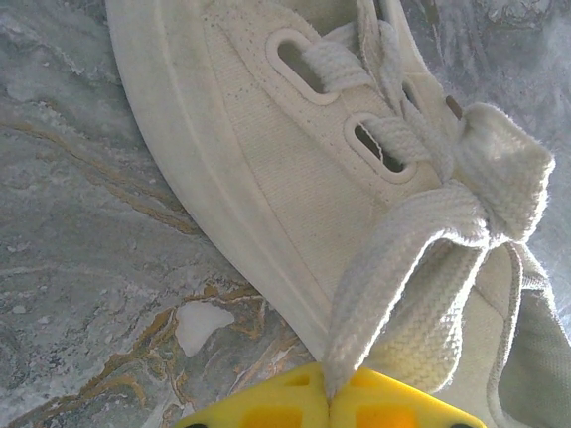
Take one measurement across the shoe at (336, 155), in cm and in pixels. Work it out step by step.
Actual size ≈ 9.3 cm
Endpoints: (219, 248), (434, 78)
Apparent size = √((434 − 219)² + (248 − 78)²) = 274 px
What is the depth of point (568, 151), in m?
0.30
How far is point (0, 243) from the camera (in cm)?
11.0
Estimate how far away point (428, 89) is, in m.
0.13
